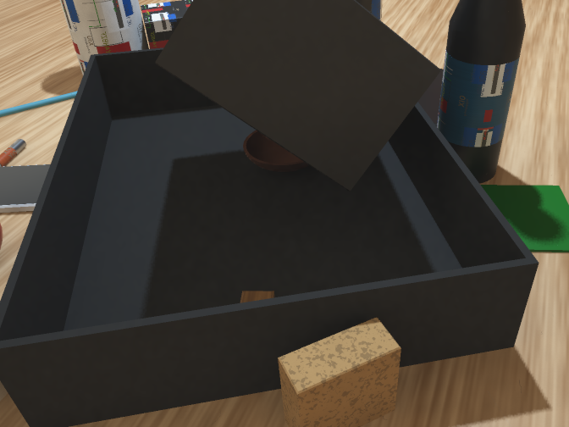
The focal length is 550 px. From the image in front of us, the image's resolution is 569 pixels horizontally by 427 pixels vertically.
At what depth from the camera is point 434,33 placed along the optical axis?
2.632 ft

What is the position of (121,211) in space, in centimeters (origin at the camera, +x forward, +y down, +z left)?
(49.2, -0.2, 14.4)

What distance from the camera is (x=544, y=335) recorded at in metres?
0.355

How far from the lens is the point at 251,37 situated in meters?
0.329

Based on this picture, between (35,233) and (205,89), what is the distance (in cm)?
14.4

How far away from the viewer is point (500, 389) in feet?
1.070

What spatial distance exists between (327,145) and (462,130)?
168 mm

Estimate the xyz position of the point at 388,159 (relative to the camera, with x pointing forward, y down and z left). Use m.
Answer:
(0.532, -0.053, -0.102)

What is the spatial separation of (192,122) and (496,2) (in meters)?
0.342

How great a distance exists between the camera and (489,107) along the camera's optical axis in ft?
1.467

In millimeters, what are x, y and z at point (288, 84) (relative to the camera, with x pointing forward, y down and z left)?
(341, -81, -3)

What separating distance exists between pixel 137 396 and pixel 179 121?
1.198 feet

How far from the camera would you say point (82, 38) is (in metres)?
0.666

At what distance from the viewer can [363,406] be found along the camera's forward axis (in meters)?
0.302

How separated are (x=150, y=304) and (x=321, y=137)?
17.2 centimetres

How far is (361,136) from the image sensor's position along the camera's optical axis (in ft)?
1.175

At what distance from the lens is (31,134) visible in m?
0.623
